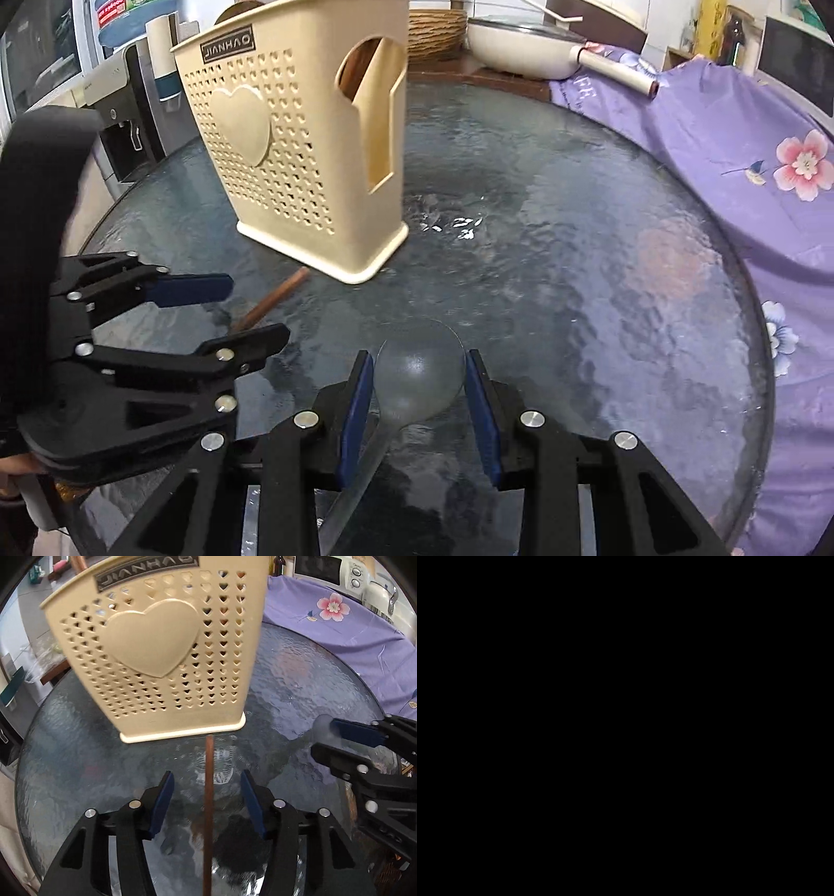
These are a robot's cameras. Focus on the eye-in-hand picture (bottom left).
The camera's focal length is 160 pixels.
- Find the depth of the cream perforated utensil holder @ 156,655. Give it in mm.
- Around 84 millimetres
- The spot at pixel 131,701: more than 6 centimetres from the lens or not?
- Yes
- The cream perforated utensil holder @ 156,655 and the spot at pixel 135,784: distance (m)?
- Around 0.111 metres
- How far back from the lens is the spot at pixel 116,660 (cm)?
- Around 8.2 centimetres
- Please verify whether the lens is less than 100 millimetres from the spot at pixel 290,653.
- No
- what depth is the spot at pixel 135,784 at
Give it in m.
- Around 0.131 metres
